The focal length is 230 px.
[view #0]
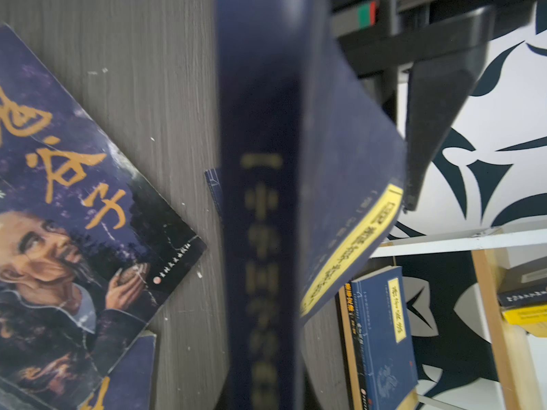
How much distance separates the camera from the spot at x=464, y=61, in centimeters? 7.1 centimeters
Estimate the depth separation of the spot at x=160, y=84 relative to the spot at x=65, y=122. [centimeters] 7.5 centimeters
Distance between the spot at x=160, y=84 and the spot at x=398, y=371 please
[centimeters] 49.7 centimeters
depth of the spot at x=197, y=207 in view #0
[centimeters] 25.7 centimeters
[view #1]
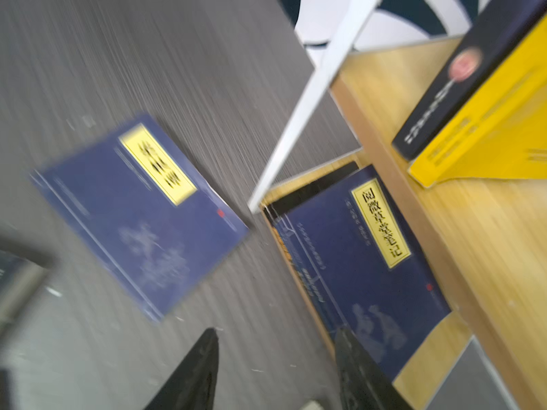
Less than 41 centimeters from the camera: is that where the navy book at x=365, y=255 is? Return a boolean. true
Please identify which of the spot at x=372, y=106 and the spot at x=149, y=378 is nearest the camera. the spot at x=372, y=106
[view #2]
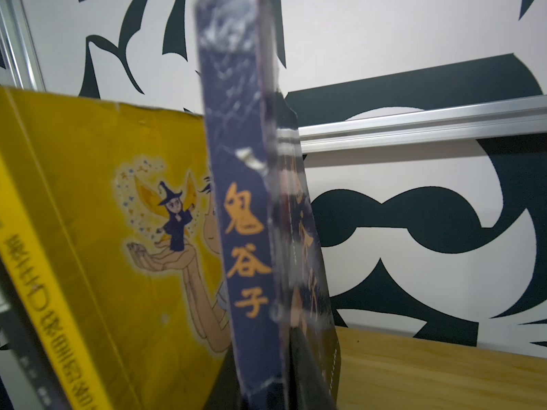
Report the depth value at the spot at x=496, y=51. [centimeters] 22.3 centimeters
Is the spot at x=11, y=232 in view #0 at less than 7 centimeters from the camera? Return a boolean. false
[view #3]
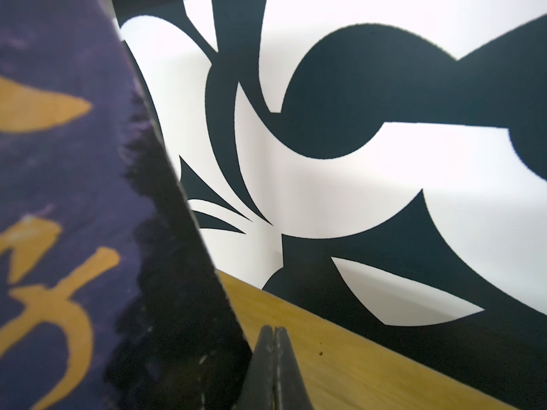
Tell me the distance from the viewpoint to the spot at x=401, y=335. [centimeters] 21.9 centimeters
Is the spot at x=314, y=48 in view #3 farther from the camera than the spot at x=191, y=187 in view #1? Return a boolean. false
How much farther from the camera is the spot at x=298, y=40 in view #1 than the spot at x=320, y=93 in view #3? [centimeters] 28.7 centimeters
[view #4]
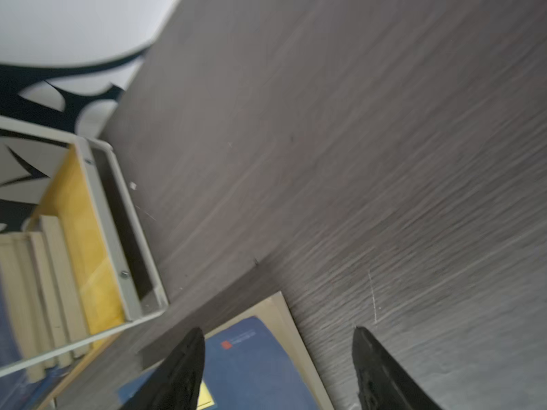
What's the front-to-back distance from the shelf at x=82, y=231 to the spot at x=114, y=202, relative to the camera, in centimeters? 3.6 centimeters
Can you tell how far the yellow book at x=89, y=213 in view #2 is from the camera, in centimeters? 7.7 centimeters
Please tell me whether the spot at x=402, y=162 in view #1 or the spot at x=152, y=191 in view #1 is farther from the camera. the spot at x=152, y=191 in view #1
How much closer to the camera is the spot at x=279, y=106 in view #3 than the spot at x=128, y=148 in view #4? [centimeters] 9.2 centimeters
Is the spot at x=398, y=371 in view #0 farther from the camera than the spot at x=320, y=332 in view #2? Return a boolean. true
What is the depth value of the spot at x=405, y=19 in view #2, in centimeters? 24.1 centimeters
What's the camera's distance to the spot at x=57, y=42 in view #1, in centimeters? 28.9 centimeters
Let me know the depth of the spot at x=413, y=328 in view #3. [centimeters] 20.9 centimeters
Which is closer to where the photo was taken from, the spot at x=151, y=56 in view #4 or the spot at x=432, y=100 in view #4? the spot at x=432, y=100 in view #4
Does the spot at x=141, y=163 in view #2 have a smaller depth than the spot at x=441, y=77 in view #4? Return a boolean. true
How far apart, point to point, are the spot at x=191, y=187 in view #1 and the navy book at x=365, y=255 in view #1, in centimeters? 21.1 centimeters
